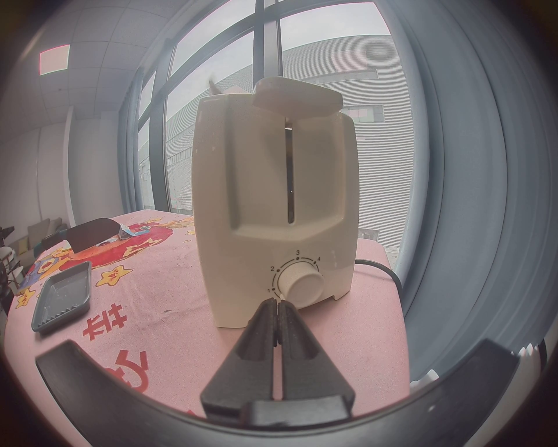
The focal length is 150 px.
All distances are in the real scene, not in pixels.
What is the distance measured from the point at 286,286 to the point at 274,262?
16 mm

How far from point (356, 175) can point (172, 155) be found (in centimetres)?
171.0

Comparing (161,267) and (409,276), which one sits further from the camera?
(409,276)

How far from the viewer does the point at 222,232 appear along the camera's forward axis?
8.2 cm

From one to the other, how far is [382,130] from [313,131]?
0.559 m

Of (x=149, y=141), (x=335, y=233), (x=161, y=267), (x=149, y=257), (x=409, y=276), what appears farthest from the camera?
(x=149, y=141)

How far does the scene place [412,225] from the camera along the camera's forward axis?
0.328 meters

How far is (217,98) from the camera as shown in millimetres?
67

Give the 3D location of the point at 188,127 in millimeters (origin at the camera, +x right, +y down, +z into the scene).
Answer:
(-747, -793, 1016)

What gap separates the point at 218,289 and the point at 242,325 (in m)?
0.038

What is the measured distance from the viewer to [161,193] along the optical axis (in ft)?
4.550

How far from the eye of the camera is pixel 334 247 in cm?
10.8

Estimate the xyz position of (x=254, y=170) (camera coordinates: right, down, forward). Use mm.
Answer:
(-13, -29, 81)

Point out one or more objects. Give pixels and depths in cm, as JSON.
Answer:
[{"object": "round numbered dial", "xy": [298, 283], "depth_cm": 8.9}, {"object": "side lever", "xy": [297, 97], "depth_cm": 5.9}]

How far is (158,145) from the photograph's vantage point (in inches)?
49.21

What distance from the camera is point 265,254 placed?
0.089 m

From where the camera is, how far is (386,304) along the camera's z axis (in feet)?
0.364

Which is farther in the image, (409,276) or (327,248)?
(409,276)
